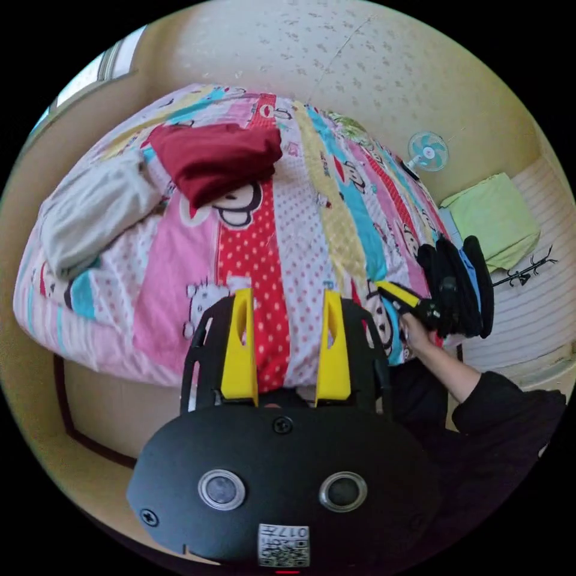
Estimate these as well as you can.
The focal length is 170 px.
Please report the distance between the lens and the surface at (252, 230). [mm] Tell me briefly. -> The depth is 274 millimetres.
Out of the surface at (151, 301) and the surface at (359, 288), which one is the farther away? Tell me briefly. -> Looks like the surface at (359, 288).
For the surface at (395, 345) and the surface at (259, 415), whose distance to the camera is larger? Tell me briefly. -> The surface at (395, 345), by depth.
